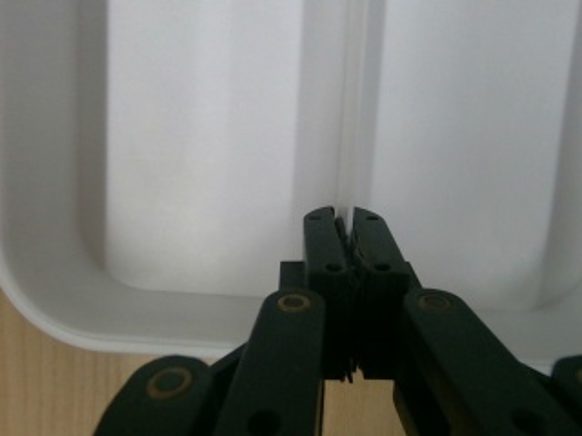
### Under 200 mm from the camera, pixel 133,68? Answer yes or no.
Yes

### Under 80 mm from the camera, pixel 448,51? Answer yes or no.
No

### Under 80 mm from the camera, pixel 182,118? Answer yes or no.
No

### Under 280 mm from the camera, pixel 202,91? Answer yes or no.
Yes

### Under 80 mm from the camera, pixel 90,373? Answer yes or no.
No

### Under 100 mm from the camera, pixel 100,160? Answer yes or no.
No

